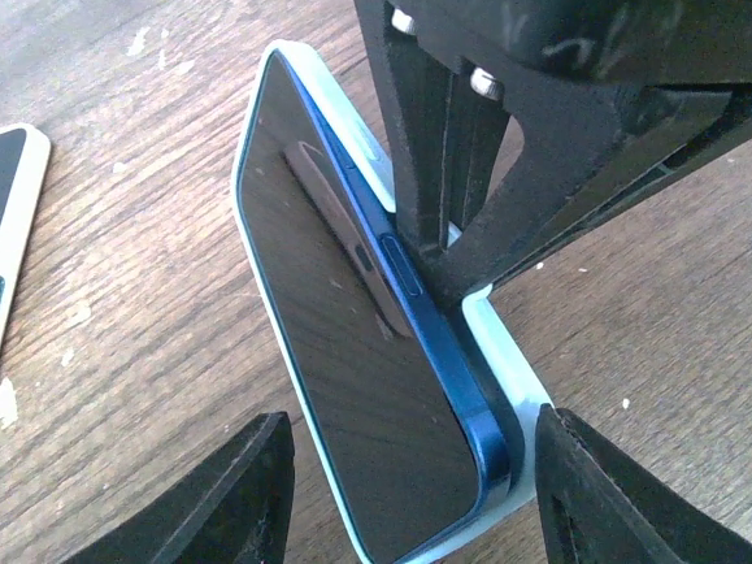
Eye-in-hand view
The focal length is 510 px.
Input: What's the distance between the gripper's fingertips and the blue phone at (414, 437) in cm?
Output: 1.6 centimeters
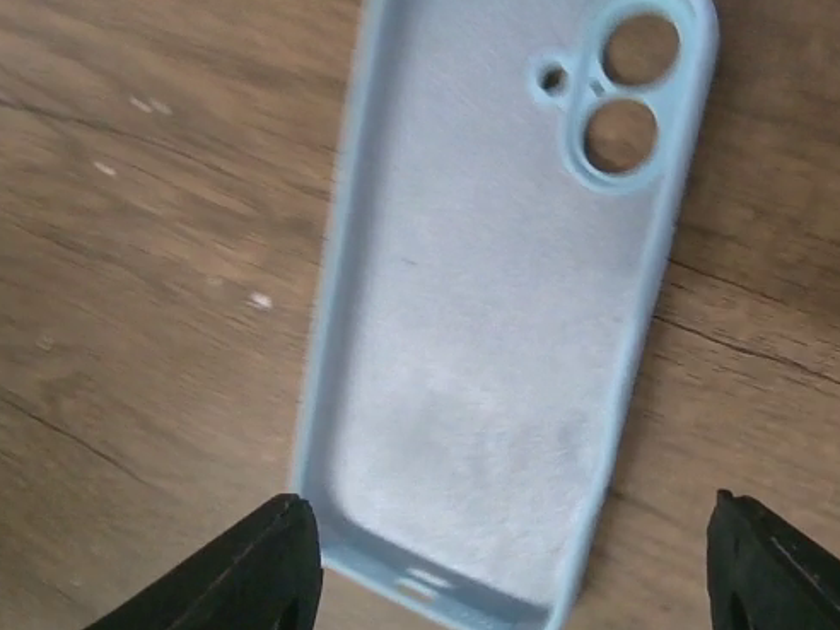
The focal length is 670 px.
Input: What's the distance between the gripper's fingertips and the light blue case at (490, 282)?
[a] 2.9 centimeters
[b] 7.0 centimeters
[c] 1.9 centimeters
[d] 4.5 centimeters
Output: [b] 7.0 centimeters
